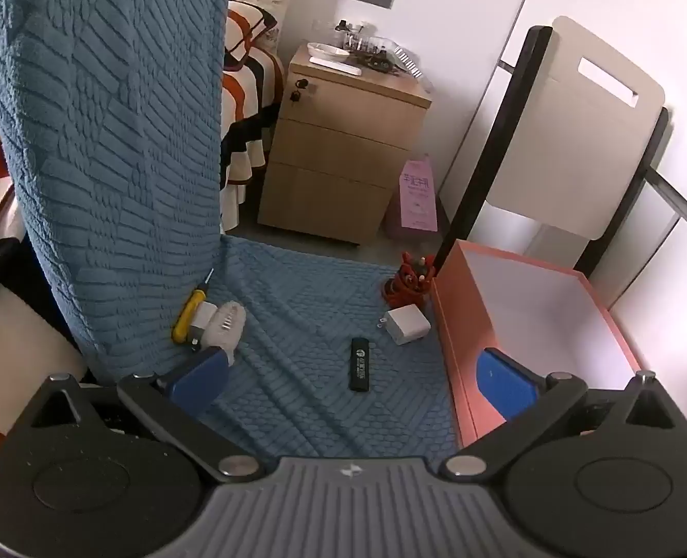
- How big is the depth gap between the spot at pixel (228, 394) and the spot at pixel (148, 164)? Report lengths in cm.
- 12.4cm
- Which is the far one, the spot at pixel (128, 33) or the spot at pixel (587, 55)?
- The spot at pixel (587, 55)
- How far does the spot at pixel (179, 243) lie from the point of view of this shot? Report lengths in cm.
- 44.1cm
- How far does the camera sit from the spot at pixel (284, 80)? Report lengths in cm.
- 115.1cm
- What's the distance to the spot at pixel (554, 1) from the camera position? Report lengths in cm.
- 88.9cm
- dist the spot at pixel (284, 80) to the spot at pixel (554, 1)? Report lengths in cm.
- 97.7cm
